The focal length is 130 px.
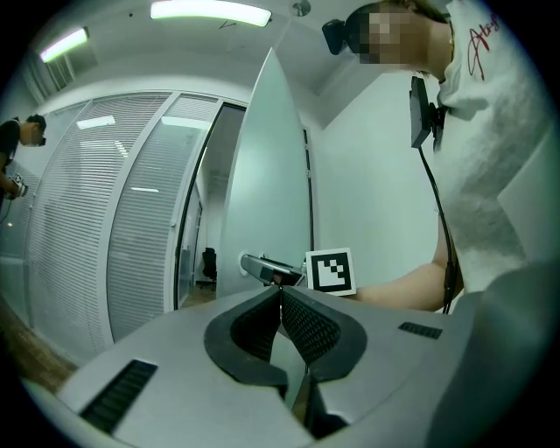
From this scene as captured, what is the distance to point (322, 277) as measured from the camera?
0.542 ft

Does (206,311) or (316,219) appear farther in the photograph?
(316,219)

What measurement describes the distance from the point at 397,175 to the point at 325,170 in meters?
0.675

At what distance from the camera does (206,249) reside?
3395mm

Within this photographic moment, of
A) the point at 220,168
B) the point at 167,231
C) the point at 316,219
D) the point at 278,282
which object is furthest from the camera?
the point at 220,168

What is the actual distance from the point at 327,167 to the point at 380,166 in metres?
0.543

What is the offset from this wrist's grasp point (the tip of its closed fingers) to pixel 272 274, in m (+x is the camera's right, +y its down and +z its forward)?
(-0.019, 0.028, 0.090)

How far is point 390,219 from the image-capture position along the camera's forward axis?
0.660 m

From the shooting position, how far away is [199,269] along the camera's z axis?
315.6 centimetres

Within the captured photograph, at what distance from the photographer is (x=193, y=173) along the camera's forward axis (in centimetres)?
69.0

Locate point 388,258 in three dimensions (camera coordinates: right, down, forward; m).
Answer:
(0.634, 0.210, 0.632)

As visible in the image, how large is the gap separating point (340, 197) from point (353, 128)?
2.256 ft

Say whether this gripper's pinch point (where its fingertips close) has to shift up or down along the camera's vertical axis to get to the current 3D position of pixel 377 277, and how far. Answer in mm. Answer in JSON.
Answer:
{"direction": "down", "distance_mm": 279}

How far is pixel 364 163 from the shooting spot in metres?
0.861

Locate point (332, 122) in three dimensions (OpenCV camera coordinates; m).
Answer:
(0.609, -1.158, 1.237)

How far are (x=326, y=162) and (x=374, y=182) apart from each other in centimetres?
60.3

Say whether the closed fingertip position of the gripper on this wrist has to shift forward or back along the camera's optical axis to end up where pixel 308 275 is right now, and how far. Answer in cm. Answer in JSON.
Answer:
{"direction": "forward", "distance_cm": 6.1}

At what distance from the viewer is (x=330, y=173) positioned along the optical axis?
1.172 metres

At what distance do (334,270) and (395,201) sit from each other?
2.660 feet

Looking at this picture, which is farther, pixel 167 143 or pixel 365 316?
pixel 167 143

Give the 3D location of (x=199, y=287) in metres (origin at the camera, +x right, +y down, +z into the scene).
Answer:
(-2.056, 1.652, 2.858)

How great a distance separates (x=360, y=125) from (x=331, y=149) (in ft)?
1.237

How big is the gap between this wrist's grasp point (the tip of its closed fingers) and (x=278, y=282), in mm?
93

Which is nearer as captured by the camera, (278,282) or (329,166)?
(278,282)

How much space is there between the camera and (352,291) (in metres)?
0.151

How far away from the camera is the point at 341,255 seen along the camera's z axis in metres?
0.171

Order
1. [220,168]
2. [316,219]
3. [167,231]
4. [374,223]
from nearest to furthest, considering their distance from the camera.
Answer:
[167,231]
[374,223]
[316,219]
[220,168]
